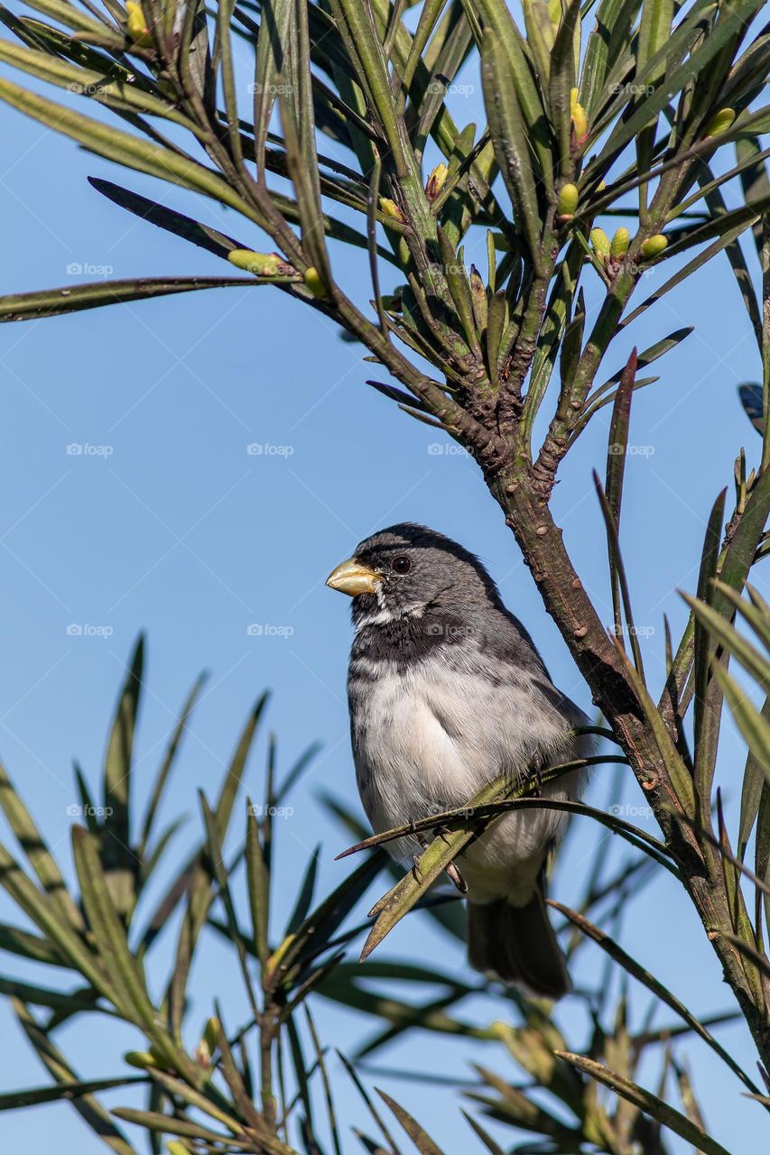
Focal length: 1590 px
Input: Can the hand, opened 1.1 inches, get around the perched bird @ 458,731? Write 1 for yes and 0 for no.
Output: 0
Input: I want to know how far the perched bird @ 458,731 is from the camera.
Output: 301 millimetres
